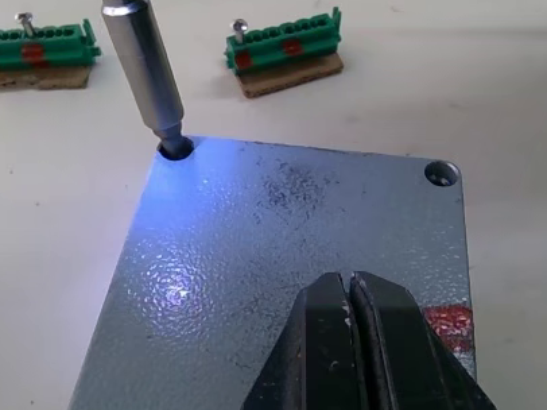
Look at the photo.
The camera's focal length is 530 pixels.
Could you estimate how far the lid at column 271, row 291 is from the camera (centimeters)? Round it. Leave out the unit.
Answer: 10
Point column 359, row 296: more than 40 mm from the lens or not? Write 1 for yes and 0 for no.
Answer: 1
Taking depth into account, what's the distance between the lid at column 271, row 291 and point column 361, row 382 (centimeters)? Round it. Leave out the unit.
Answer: 4
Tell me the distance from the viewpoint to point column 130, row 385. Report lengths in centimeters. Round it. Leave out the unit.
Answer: 9
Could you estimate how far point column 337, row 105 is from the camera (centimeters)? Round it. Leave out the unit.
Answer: 22
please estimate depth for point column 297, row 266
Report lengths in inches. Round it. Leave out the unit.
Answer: 4
